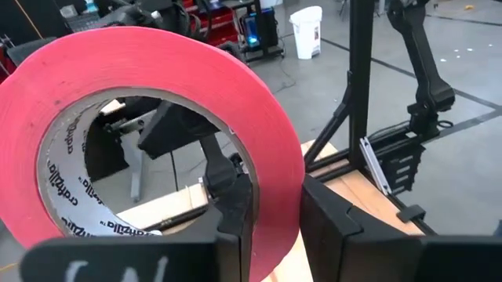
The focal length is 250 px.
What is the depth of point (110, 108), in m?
0.222
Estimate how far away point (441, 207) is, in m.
1.614
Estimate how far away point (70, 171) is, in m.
0.108
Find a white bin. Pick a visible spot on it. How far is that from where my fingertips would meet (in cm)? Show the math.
Where the fingertips would meet: at (276, 187), depth ≈ 11.0 cm
White bin: at (306, 19), depth ≈ 350.7 cm
Ahead = object depth − fingertip depth = 350.7 − 11.0 = 339.7 cm
Right of the fingertips ≈ 72.8 cm
Down from the fingertips ≈ -174.7 cm
Straight-line distance = √(ahead² + right² + down²) = √(339.7² + 72.8² + (-174.7)²) = 388.9 cm
